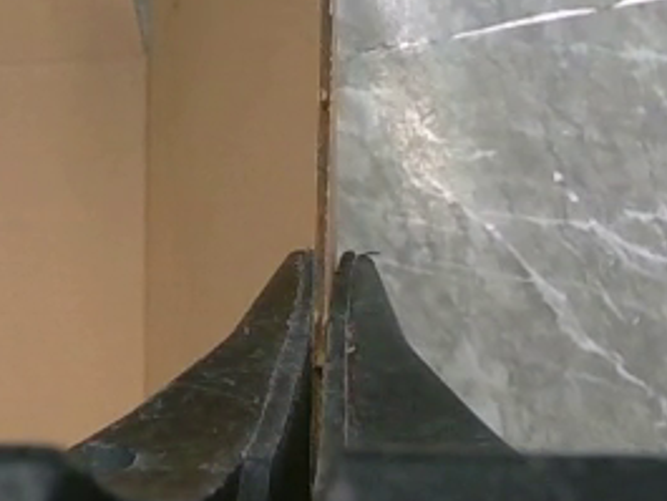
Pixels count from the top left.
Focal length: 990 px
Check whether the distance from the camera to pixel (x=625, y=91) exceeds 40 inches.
Nope
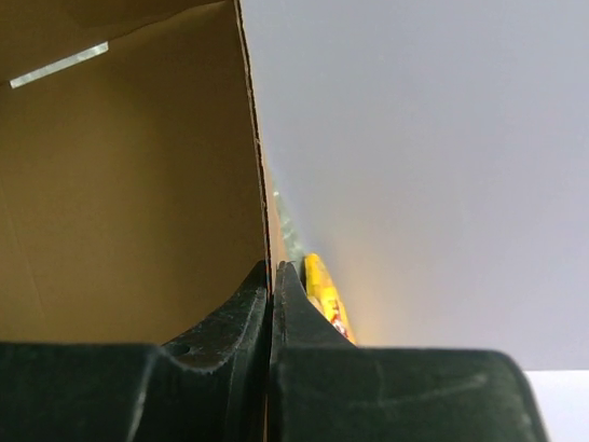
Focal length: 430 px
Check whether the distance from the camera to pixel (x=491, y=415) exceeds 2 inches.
Nope
